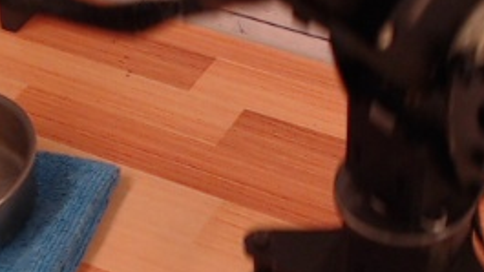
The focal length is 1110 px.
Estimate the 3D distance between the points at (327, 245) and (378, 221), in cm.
5.6
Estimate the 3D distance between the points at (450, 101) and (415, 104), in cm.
2.3
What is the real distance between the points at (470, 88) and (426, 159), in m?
0.028
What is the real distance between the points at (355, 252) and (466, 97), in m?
0.078
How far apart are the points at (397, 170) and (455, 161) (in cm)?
1.9
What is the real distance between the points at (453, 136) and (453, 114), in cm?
0.8
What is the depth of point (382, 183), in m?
0.299
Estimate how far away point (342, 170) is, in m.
0.313
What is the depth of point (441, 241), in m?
0.310
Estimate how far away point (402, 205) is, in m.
0.296
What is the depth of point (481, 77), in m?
0.258
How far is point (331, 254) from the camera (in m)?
0.351
